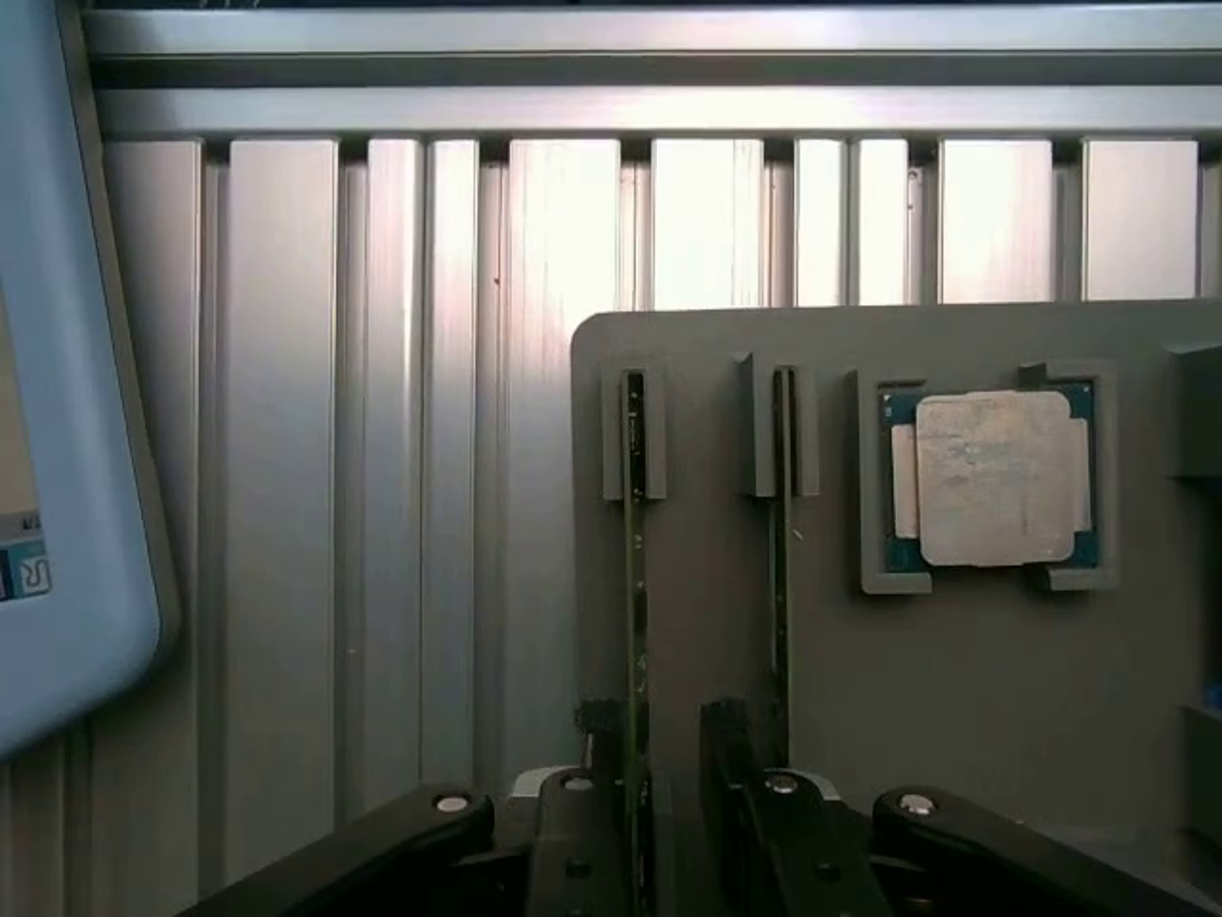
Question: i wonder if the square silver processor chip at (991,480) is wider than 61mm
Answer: no

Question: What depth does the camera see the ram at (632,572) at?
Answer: 18cm

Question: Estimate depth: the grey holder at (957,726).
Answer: 20cm

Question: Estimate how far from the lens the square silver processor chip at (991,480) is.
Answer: 19cm

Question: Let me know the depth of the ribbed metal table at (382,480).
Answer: 21cm

